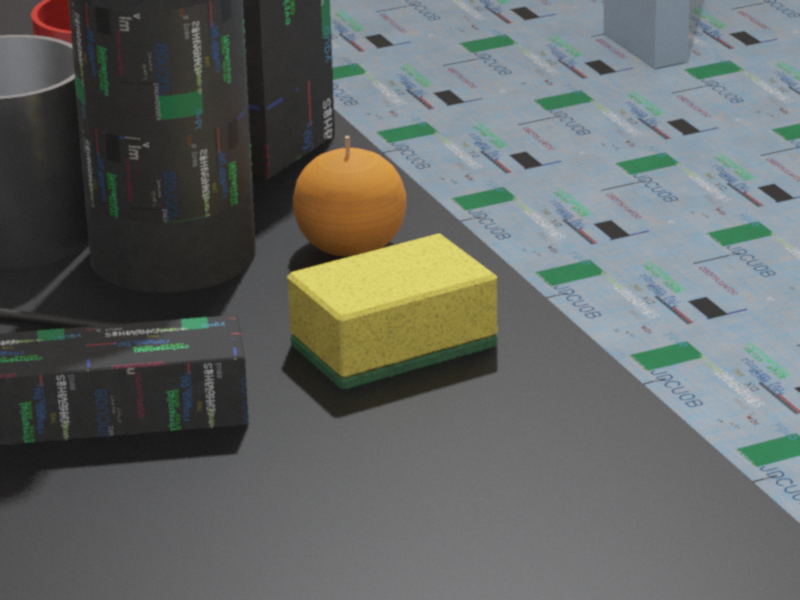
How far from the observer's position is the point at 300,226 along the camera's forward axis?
1.450m

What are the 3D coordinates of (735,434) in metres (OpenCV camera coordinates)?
(0.360, 0.145, 2.966)

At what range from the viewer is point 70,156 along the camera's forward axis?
1.448 metres

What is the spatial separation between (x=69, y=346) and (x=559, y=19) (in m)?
2.822

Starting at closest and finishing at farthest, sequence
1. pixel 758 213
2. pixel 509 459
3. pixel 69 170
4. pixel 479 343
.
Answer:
pixel 509 459, pixel 479 343, pixel 69 170, pixel 758 213

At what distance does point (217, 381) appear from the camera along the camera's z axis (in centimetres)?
129.0

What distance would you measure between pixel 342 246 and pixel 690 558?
0.324 meters

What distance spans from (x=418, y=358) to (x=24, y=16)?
0.549 meters

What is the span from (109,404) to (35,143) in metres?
0.200

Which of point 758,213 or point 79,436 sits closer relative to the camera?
point 79,436

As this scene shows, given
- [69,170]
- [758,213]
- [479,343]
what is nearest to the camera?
[479,343]

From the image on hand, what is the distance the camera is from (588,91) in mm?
3816

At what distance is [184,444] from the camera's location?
128.9cm

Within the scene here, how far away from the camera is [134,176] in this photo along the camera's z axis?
55.16 inches

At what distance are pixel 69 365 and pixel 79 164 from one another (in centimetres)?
20.2

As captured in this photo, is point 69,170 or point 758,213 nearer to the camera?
point 69,170

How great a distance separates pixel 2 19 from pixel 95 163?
1.307 ft

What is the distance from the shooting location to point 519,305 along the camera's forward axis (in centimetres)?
140.6

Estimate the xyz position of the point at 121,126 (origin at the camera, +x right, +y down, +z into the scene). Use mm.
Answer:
(-140, -87, 1390)

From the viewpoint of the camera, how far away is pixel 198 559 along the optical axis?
3.935 ft

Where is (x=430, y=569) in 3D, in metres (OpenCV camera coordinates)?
(0.013, 0.116, 1.188)

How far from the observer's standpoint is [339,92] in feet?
12.578
